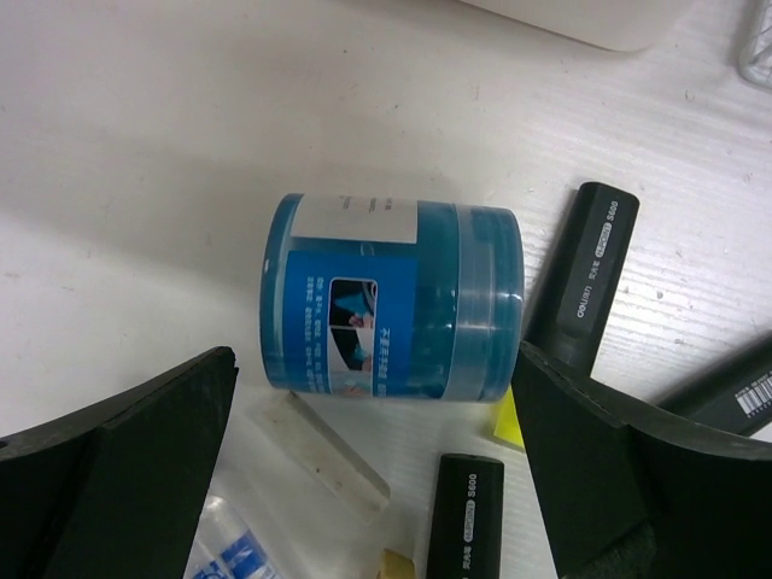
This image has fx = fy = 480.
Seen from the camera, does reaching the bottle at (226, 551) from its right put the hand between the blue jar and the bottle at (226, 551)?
yes
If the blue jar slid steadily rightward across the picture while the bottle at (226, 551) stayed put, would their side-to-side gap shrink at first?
no
